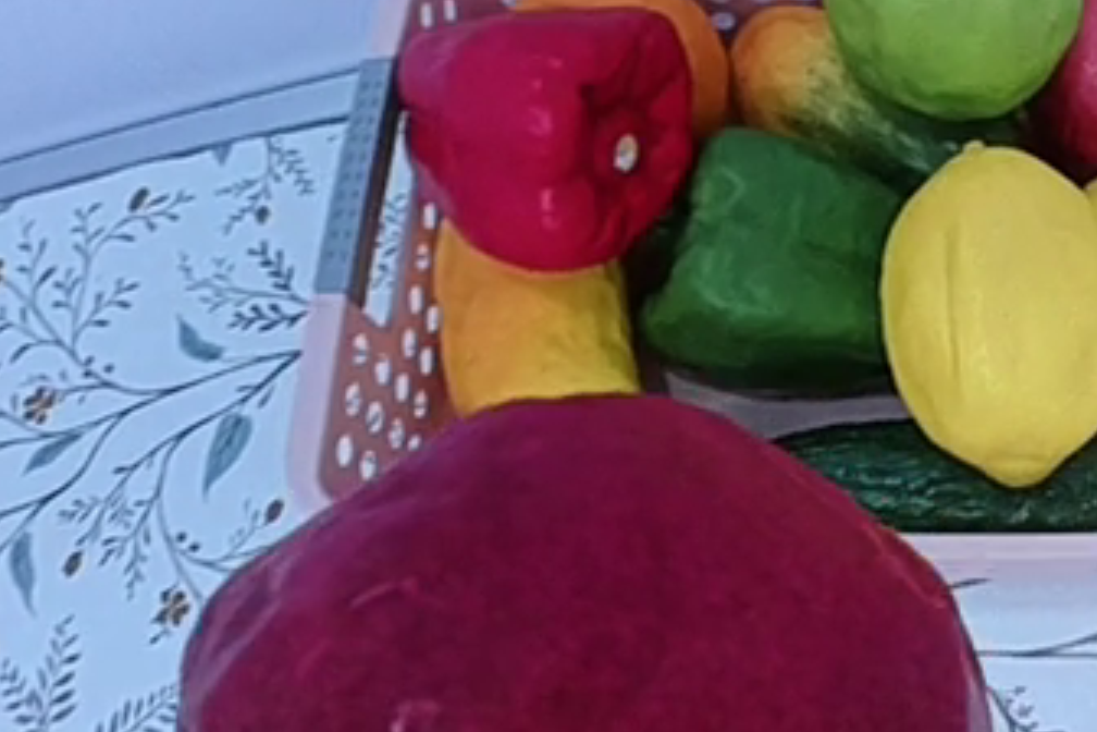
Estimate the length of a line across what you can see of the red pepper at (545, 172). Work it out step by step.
Actual size ~ 6.6 cm
Edges: (545, 14), (545, 269)
Size in the image = 269 - 14 = 255 px
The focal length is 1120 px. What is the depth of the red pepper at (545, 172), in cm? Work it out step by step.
Depth = focal length * actual size / size in the image = 1120 * 6.6 / 255 = 29.0 cm
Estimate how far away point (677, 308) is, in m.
0.310
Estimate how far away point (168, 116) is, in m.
0.454
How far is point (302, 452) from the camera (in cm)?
28.4
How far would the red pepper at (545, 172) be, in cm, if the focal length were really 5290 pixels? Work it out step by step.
Depth = focal length * actual size / size in the image = 5290 * 6.6 / 255 = 136.9 cm
